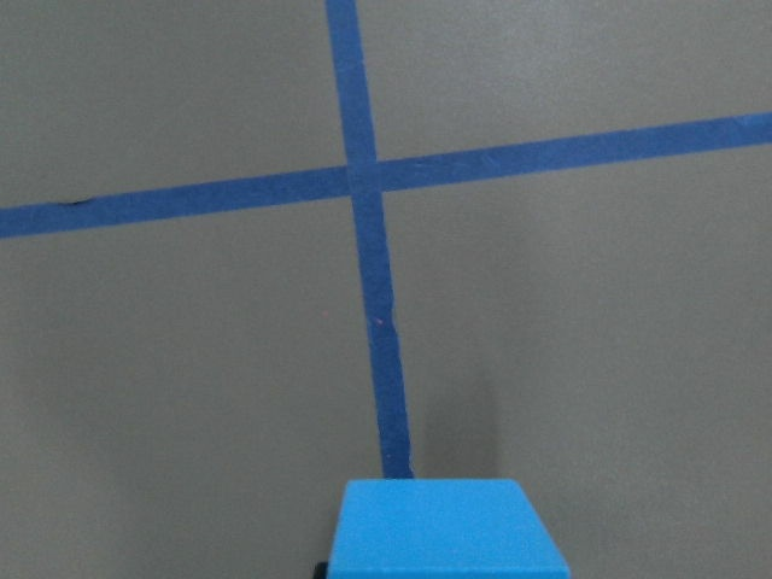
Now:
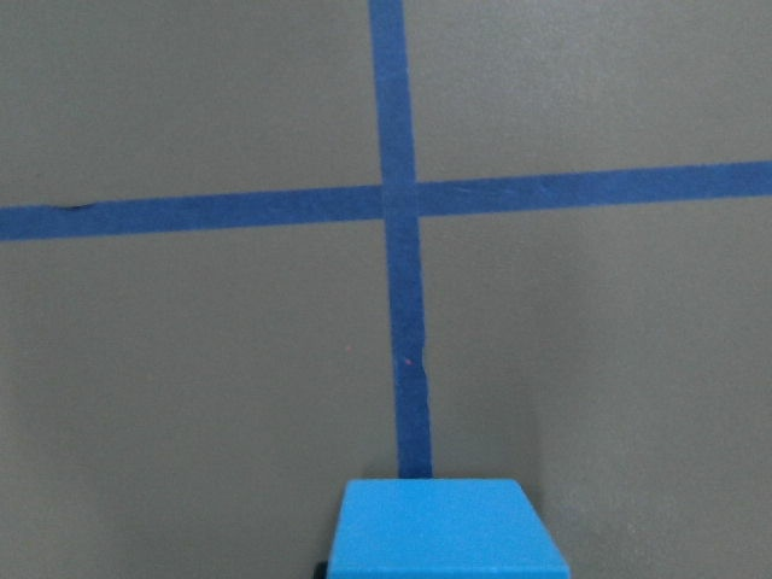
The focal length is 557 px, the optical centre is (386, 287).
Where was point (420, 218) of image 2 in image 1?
[383, 193]
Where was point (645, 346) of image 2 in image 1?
[591, 295]
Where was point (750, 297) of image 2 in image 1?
[683, 245]
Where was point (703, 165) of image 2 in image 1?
[633, 130]
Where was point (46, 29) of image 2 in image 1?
[40, 46]
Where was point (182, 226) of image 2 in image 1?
[172, 213]
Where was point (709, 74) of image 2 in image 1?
[634, 47]
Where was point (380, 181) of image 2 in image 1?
[345, 162]
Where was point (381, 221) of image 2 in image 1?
[349, 198]
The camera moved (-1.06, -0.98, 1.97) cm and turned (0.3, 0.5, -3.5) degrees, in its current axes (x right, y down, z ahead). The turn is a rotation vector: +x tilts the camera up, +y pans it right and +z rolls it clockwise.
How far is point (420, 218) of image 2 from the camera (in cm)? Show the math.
Same point in image 1: (383, 193)
Lens distortion: small
Without the rotation = (383, 193) rotated by (-0.3, -0.5, 3.5) degrees = (384, 196)
Disparity in x = 384 - 420 = -36 px
Pixels from centre = 384 - 386 = -2 px
Depth = (focal length × move right - pixels from centre × move ahead) / disparity = (557 × (-1.06) - (-2) × 1.97) / (-36) = (-590.42 - (-3.94)) / (-36) = -586.48 / (-36) = 16.3 cm
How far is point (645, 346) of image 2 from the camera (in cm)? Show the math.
Same point in image 1: (591, 295)
Lens distortion: small
Without the rotation = (591, 295) rotated by (-0.3, -0.5, 3.5) degrees = (585, 310)
Disparity in x = 585 - 645 = -60 px
Pixels from centre = 585 - 386 = 199 px
Depth = (focal length × move right - pixels from centre × move ahead) / disparity = (557 × (-1.06) - 199 × 1.97) / (-60) = (-590.42 - 392.03) / (-60) = -982.45 / (-60) = 16.4 cm
